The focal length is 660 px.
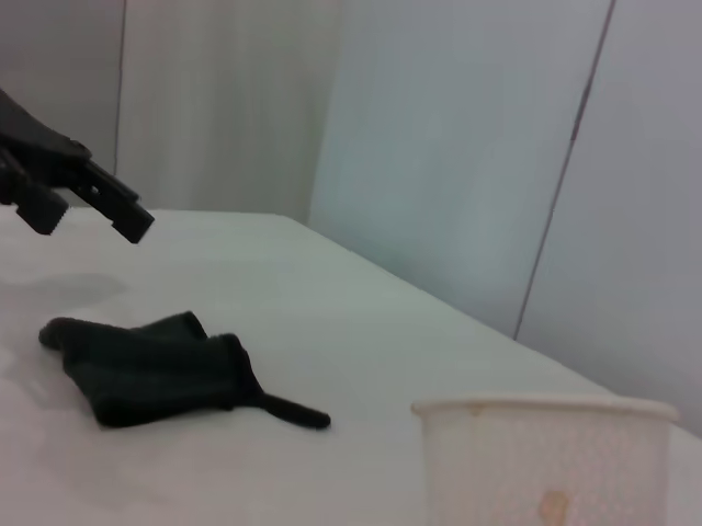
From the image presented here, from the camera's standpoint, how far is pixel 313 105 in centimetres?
104.5

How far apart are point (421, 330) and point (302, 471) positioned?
242 mm

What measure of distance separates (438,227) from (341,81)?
26.6 centimetres

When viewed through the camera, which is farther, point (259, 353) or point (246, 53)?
point (246, 53)

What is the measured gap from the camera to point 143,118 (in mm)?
1615

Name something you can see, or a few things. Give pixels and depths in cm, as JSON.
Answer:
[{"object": "rag", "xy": [155, 367], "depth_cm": 38.0}]

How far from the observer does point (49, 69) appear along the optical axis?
162.5 centimetres

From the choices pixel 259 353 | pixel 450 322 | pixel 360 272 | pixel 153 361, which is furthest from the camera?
pixel 360 272

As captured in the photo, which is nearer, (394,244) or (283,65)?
(394,244)

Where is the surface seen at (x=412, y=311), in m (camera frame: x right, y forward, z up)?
(0.049, 0.600, -0.042)

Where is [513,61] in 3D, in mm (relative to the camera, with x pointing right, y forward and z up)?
(147, 634, 193)

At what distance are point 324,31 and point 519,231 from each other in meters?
0.544

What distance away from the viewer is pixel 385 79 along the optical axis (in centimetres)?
78.4

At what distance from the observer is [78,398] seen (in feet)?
1.205

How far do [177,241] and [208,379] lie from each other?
0.316 meters

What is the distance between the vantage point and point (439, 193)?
28.02 inches

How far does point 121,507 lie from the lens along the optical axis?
29.1cm

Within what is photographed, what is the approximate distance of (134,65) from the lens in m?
1.659
